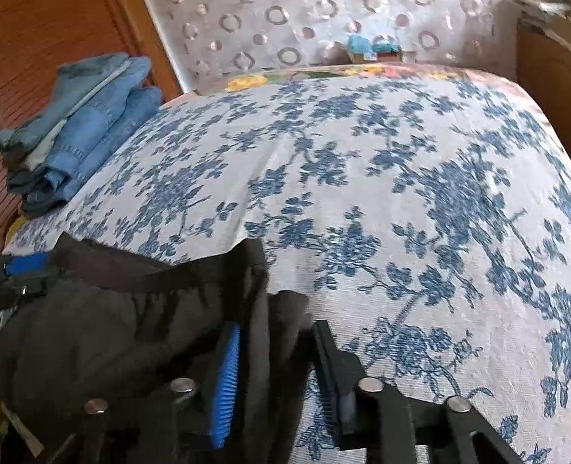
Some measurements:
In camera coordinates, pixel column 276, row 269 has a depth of 18 centimetres.
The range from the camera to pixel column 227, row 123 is 36 centimetres.
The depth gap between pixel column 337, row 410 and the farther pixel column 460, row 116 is 20 centimetres.
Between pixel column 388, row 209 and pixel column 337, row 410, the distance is 15 centimetres.
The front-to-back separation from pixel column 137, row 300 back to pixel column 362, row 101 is 15 centimetres.
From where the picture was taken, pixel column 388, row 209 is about 20 centimetres away.
